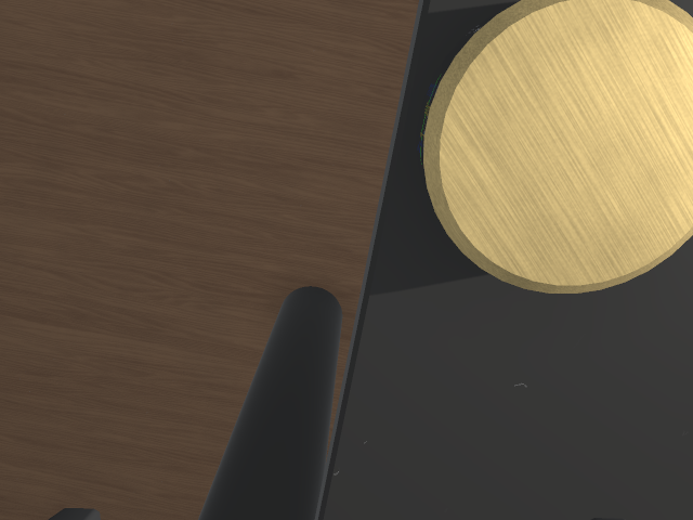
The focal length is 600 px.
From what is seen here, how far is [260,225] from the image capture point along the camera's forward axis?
83.0 centimetres

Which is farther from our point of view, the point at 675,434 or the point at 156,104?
the point at 156,104

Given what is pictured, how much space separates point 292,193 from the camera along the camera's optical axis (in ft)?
2.674

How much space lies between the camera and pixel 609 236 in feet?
0.555

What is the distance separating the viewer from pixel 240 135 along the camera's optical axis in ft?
2.610

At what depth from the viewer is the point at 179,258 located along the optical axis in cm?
84.8

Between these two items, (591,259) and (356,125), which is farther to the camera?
(356,125)

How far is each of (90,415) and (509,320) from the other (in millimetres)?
871

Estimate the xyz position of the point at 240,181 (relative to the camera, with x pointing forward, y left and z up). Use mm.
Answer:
(813, 142, 106)

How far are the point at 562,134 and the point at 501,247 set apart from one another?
34 mm

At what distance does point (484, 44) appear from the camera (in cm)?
15.6

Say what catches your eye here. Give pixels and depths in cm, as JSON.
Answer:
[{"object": "can", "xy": [564, 142], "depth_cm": 16.2}]

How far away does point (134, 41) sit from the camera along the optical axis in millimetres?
766

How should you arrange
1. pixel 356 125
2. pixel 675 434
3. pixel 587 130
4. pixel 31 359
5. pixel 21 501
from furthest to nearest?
1. pixel 21 501
2. pixel 31 359
3. pixel 356 125
4. pixel 675 434
5. pixel 587 130

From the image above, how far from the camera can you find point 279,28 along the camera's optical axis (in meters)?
0.755

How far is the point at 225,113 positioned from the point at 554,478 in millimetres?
664

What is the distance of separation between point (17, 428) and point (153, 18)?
651 mm

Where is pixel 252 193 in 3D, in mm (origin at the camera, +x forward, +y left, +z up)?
(817, 127, 90)
